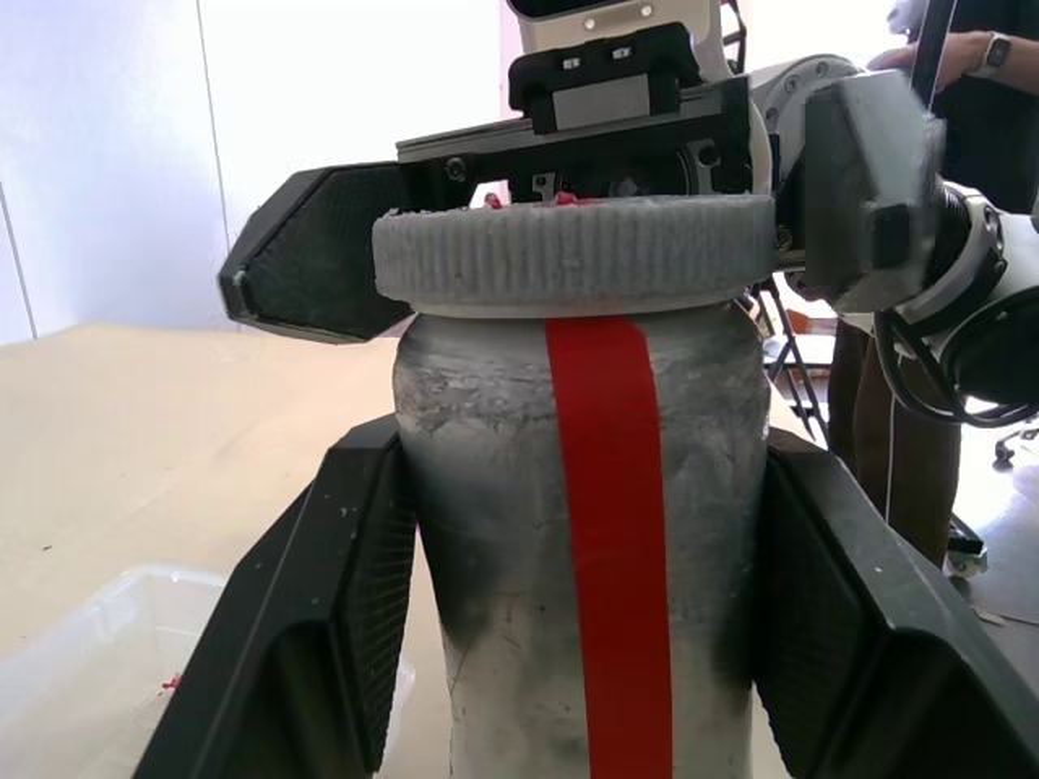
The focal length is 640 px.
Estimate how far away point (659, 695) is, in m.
0.074
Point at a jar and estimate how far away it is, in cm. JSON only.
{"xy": [578, 552], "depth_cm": 7.0}
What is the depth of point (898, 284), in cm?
6.7
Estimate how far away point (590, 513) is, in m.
0.068
